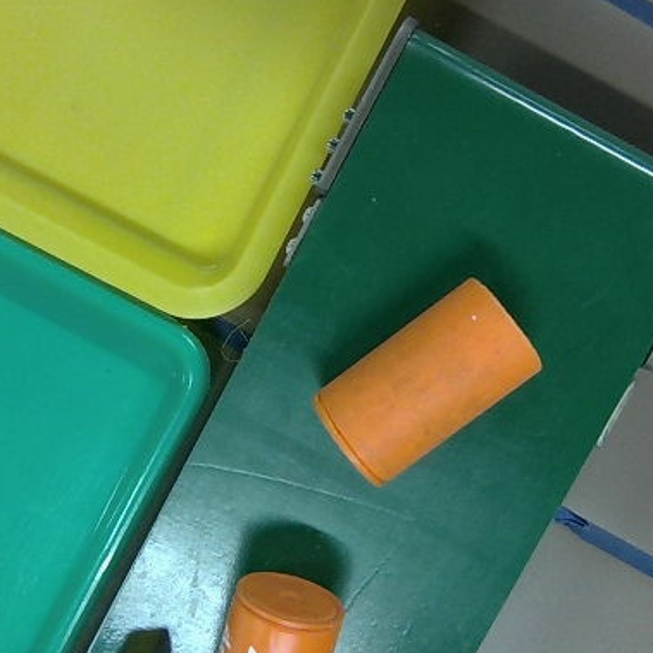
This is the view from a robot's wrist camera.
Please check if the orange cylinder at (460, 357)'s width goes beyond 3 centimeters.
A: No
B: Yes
B
